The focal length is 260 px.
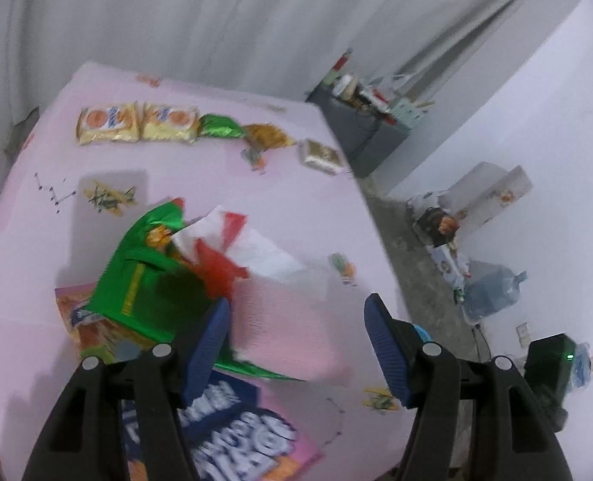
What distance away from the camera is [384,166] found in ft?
4.74

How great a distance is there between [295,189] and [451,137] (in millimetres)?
1158

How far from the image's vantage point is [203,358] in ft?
0.27

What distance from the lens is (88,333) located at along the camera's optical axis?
12.6 cm

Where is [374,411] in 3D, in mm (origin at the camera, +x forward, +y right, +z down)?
(254, 93, 205)

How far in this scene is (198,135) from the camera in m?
0.33

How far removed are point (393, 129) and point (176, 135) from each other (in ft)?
3.50

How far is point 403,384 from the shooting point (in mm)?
71

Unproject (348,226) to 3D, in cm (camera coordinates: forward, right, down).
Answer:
(40.8, 8.3, -2.3)

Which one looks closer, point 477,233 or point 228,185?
point 228,185

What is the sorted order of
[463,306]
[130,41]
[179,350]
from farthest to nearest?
[463,306]
[130,41]
[179,350]

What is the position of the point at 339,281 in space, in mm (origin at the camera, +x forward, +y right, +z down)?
(336, 56, 54)

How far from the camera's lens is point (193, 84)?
43.3 centimetres

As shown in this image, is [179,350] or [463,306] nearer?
[179,350]

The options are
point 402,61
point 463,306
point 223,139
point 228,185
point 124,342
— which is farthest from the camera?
point 463,306

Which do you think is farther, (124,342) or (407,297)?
(407,297)

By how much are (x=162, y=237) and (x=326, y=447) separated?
0.856 ft

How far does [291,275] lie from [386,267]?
7.04 inches

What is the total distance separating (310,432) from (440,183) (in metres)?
1.69

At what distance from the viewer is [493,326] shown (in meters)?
1.31

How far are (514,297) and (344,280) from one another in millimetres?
1443

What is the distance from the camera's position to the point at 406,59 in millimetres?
1014

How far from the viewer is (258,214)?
32.8 centimetres
